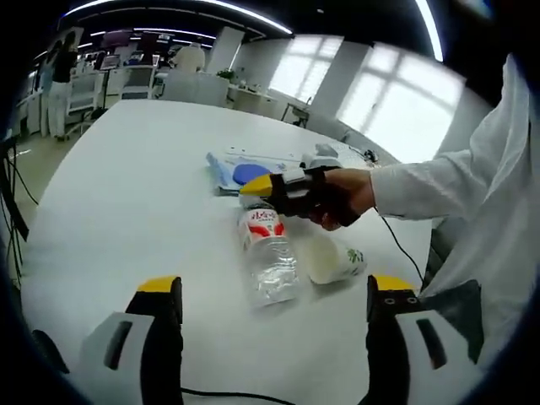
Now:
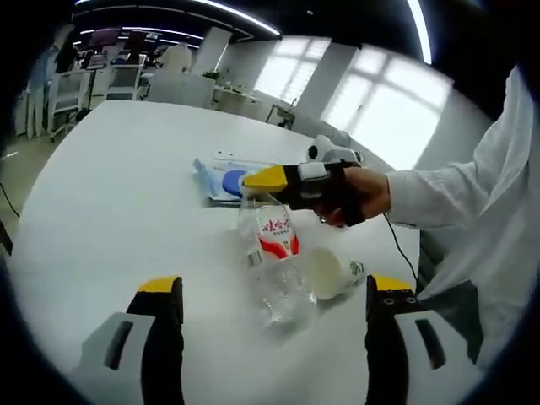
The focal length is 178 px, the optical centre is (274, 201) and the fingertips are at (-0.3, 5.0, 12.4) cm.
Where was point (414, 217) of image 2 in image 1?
[402, 208]
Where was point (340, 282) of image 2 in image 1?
[337, 269]
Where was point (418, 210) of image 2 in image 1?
[405, 201]
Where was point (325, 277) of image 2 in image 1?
[322, 264]
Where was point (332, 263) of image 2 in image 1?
[330, 251]
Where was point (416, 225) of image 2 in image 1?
[405, 216]
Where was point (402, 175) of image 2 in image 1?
[390, 168]
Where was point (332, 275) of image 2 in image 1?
[329, 262]
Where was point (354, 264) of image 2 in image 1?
[353, 252]
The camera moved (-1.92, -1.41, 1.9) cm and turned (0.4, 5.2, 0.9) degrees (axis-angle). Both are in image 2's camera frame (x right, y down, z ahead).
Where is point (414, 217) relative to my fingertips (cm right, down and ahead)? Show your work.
In image 1: (402, 208)
Lens distortion: too large to triangulate
Depth ≈ 21.1 cm
Right of the camera ≈ 21.5 cm
Down from the camera ≈ 2.5 cm
From the fingertips = (right, down, depth) - fingertips = (21.5, 2.5, 21.1) - (-0.3, 5.0, 12.4) = (21.8, -2.5, 8.7) cm
Between the fingers? no
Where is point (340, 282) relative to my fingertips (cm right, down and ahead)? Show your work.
In image 1: (337, 269)
Lens distortion: too large to triangulate
Depth ≈ 19.2 cm
Right of the camera ≈ 8.1 cm
Down from the camera ≈ 10.0 cm
From the fingertips = (right, down, depth) - fingertips = (8.1, 10.0, 19.2) - (-0.3, 5.0, 12.4) = (8.4, 5.0, 6.8) cm
Between the fingers? no
